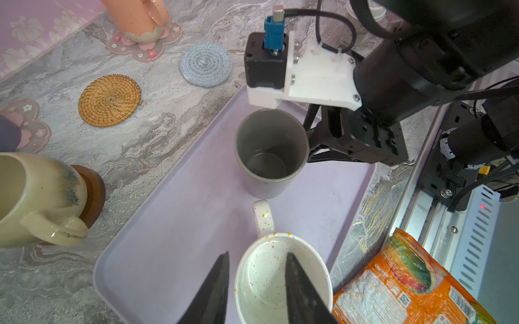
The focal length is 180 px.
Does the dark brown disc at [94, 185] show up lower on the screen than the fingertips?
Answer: no
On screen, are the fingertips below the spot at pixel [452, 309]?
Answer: no
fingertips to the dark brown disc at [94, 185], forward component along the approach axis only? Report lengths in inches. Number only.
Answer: 6.6
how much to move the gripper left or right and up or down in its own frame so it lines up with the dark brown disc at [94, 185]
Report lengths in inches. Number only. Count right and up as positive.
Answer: (-9.8, -2.8)
